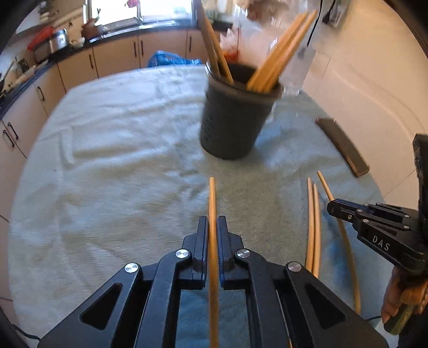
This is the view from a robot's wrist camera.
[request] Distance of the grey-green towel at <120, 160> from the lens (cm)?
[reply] about 17.9 centimeters
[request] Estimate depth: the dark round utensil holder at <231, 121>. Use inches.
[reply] about 6.0 inches
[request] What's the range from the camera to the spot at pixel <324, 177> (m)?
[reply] about 0.213 meters
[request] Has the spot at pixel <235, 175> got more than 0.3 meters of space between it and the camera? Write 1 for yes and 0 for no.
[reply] 0
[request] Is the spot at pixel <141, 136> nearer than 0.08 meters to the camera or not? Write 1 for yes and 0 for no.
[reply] 0
